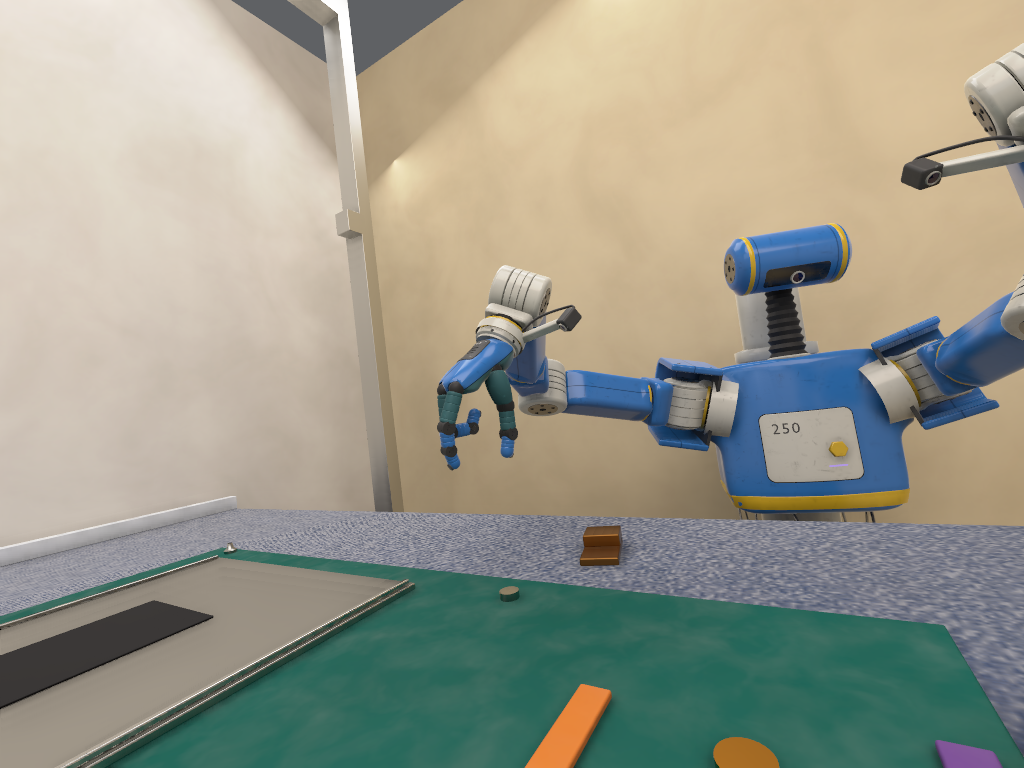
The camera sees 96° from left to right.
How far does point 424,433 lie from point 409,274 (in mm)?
715

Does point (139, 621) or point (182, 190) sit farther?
point (182, 190)

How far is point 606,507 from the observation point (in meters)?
1.61

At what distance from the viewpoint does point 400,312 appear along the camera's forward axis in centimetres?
209.6

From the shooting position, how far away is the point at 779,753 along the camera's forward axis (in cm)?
25.9

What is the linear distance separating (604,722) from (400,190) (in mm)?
2163

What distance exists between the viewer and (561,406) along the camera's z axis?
88.4 centimetres

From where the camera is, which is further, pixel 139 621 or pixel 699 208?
pixel 699 208

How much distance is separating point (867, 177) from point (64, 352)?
7.128 feet

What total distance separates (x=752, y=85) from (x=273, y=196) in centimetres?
170.2

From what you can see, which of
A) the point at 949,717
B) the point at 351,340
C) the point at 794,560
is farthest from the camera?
the point at 351,340

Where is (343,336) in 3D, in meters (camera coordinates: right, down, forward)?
(-0.731, -0.206, 1.991)

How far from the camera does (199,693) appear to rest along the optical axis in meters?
0.37

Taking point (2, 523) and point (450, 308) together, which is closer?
point (2, 523)

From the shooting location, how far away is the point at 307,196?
192.7 centimetres

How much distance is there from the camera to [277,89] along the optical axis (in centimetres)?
187.1

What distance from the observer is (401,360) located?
2100 millimetres

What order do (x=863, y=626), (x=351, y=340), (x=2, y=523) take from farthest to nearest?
(x=351, y=340), (x=2, y=523), (x=863, y=626)

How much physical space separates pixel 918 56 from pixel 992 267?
56.1cm

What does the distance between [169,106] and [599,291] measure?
155.5cm

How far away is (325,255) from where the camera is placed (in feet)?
6.45

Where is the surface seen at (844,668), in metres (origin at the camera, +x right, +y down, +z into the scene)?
(0.235, 0.201, 0.325)

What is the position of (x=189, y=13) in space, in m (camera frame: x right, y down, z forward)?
(-1.131, -1.299, 1.610)
